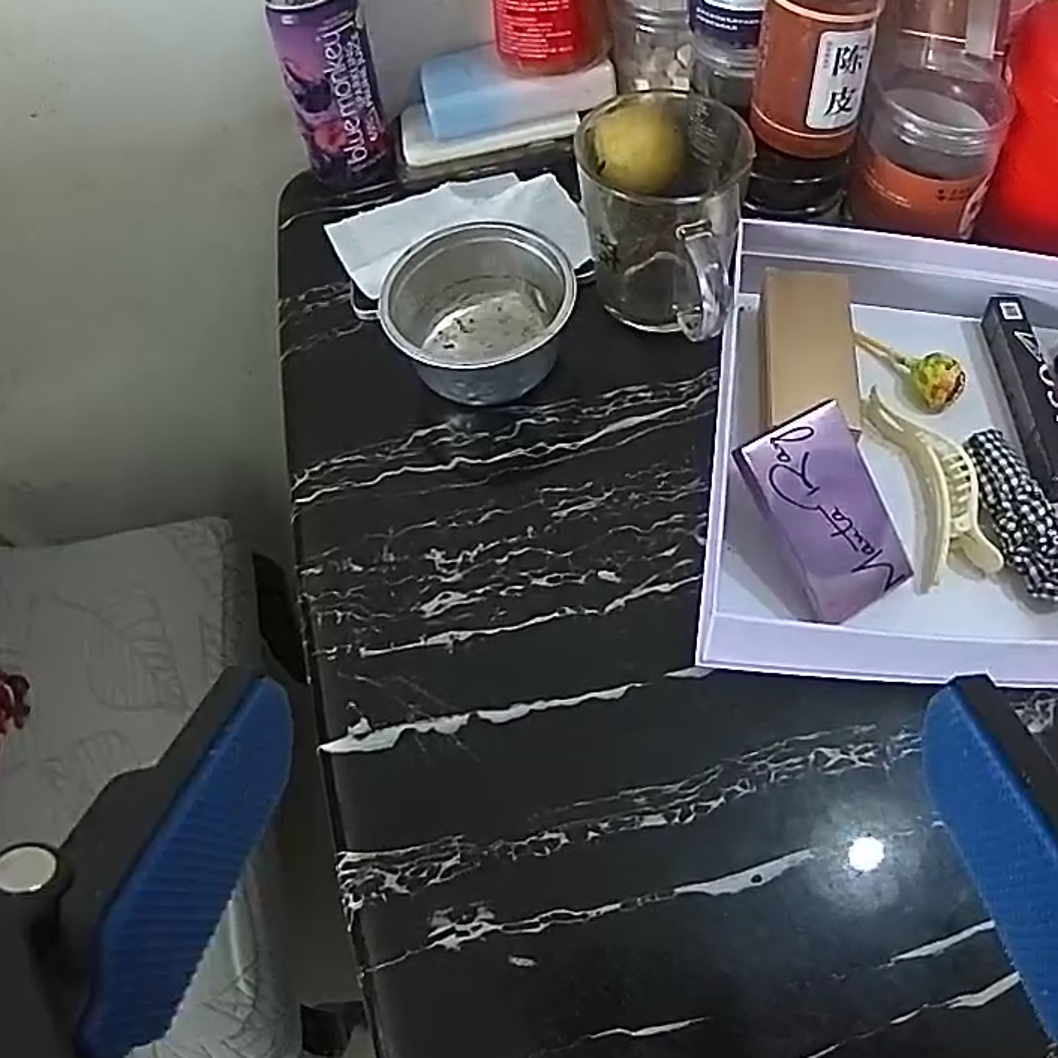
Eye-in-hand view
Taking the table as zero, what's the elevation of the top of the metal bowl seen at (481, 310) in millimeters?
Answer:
57 mm
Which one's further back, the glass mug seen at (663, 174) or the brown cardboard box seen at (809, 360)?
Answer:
the glass mug
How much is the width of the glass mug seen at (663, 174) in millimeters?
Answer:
76 mm
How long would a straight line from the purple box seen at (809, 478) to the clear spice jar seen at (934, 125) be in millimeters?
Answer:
203 mm
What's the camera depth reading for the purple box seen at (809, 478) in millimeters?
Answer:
394 mm
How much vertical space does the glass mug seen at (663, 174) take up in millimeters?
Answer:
108 mm
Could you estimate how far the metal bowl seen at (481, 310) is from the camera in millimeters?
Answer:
510 mm
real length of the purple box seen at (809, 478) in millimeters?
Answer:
87 mm
